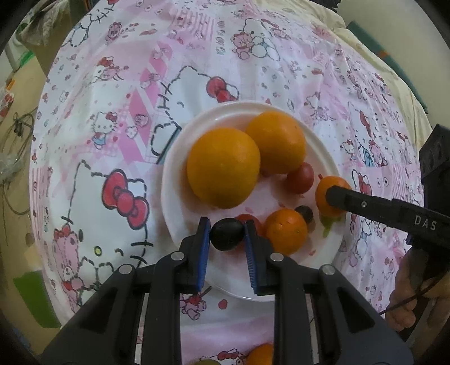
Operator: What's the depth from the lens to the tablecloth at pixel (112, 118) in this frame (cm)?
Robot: 12.5
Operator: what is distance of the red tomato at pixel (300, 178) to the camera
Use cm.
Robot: 16.5
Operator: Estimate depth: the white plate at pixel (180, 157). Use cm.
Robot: 13.5
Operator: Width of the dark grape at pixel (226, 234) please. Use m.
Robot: 0.025
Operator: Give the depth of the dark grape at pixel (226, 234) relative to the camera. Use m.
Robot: 0.112
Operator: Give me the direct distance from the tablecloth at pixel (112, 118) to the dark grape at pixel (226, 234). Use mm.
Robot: 138
